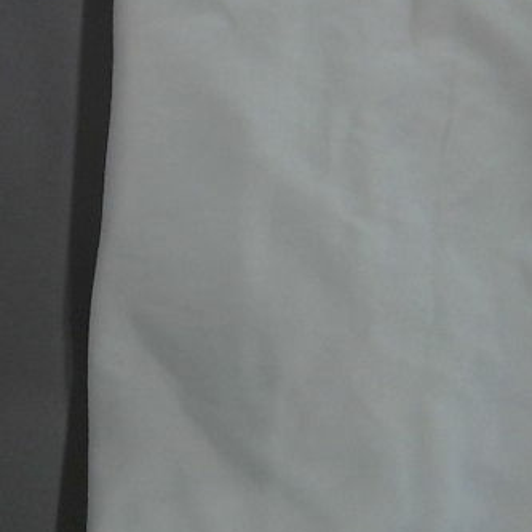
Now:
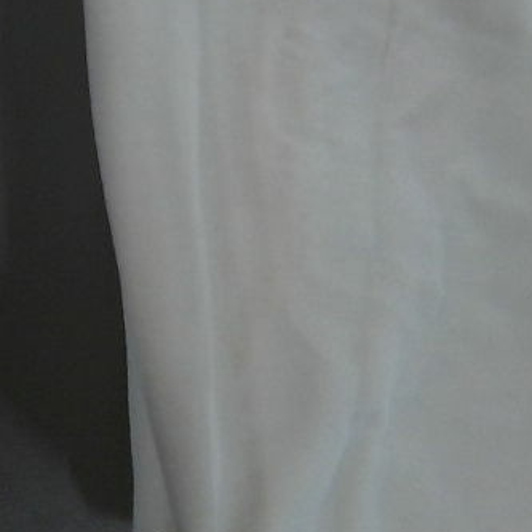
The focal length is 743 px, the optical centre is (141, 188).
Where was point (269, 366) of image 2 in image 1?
[331, 430]
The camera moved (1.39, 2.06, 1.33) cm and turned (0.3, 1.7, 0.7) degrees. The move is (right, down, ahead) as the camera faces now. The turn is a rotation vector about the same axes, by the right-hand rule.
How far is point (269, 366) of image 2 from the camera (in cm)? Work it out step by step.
In image 1: (331, 430)
Lens distortion: small
With the camera's turn undone = (331, 430) rotated by (-0.3, -1.7, -0.7) degrees = (311, 430)
Shift in y = 430 - 366 = 64 px
Pixels from centre = 430 - 188 = 242 px
Depth = (focal length * move down - pixels from centre * move ahead) / shift = (743 * 2.06 - 242 * 1.33) / 64 = (1530.58 - 321.86) / 64 = 1208.72 / 64 = 18.9 cm
